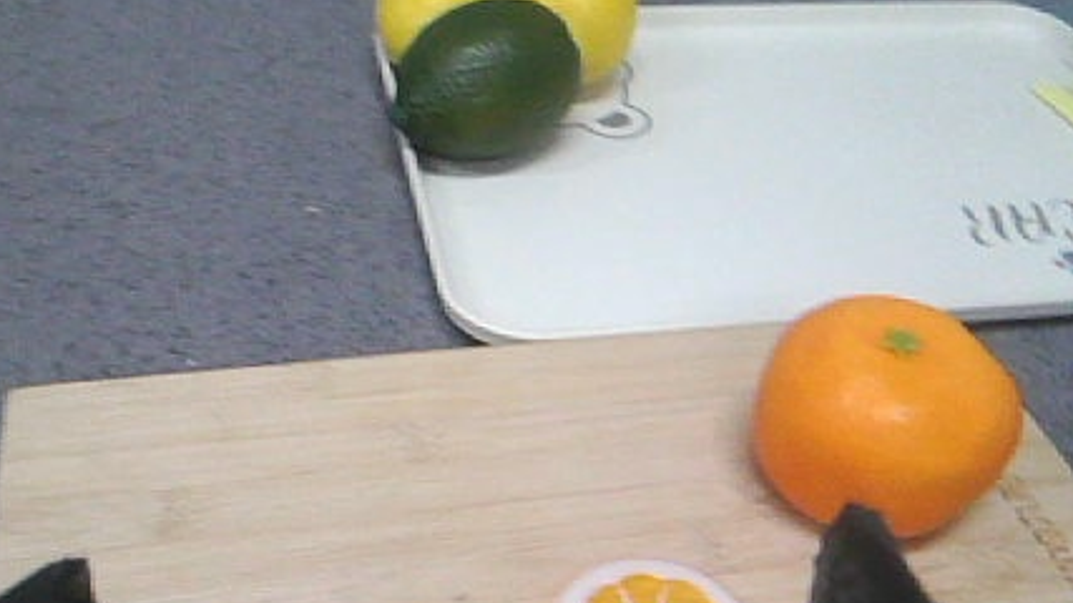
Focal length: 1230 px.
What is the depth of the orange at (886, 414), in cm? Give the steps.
Actual size ≈ 7.2 cm
Endpoints: (759, 391), (1019, 438)
Apparent size = √((1019 − 759)² + (438 − 391)²) = 264 px
Distance from the camera = focal length × actual size ÷ apparent size = 1230 × 7.2 ÷ 264 = 33.5 cm
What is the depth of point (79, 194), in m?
0.497
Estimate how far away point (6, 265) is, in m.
0.458
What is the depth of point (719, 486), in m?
0.382
